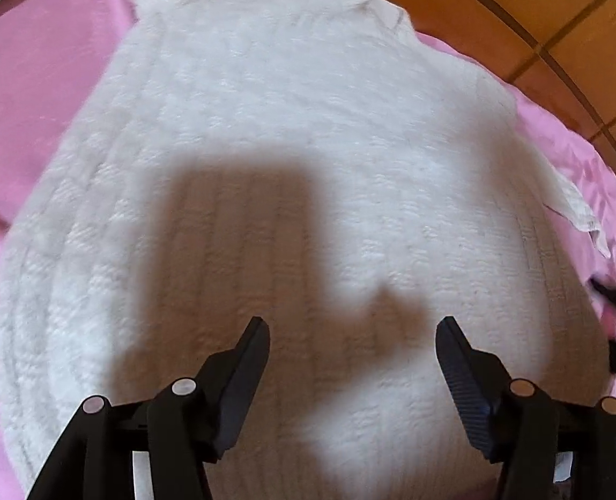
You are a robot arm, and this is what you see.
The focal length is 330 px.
camera proximity the spot at [424, 345] vs the spot at [585, 333]: the spot at [424, 345]
camera proximity the spot at [611, 383] vs the spot at [277, 273]: the spot at [277, 273]
camera proximity the spot at [389, 384] vs the spot at [501, 65]: the spot at [389, 384]
the spot at [501, 65] ↔ the spot at [611, 383] distance: 0.58 m
